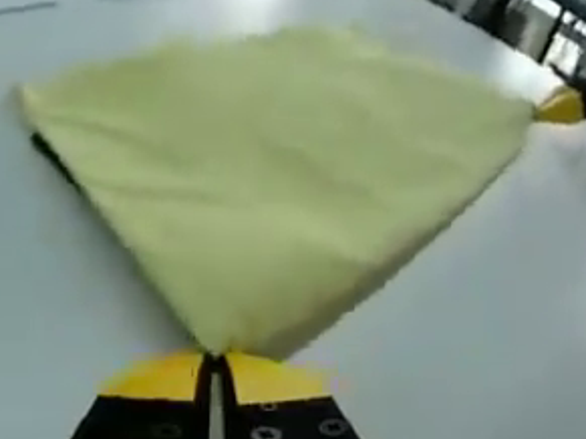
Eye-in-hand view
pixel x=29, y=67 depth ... 24.7 cm
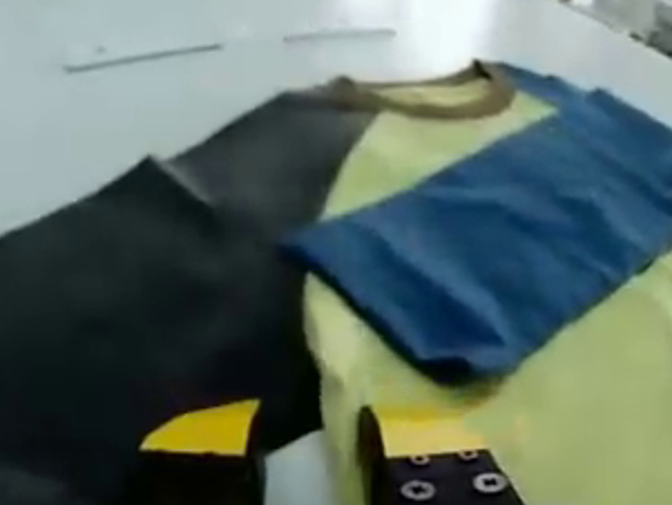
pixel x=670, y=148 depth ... 27.0 cm
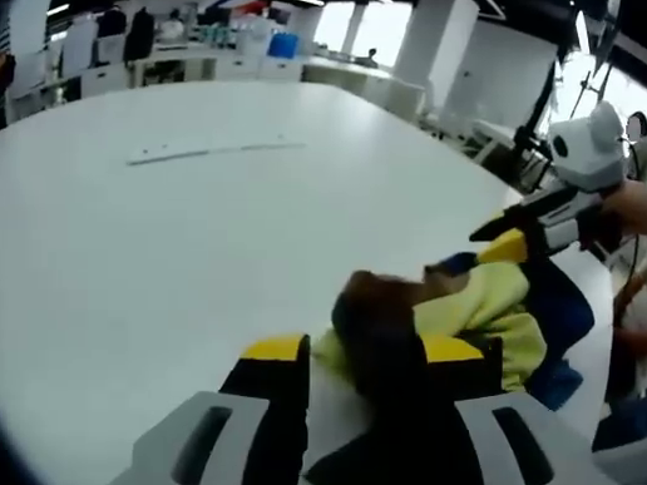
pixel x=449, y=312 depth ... 13.0 cm
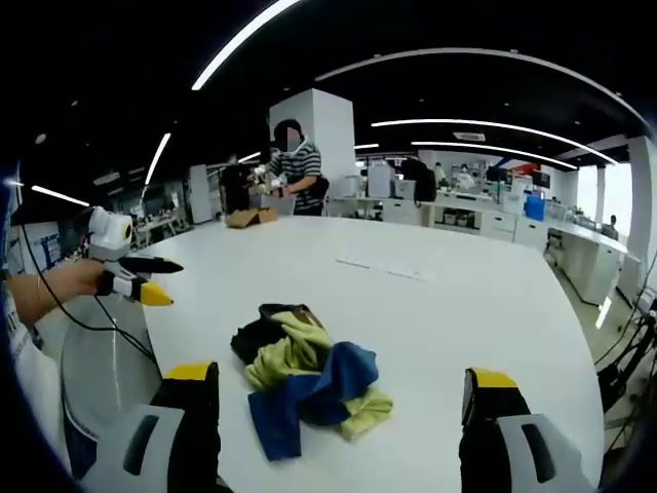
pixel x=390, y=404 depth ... 21.4 cm
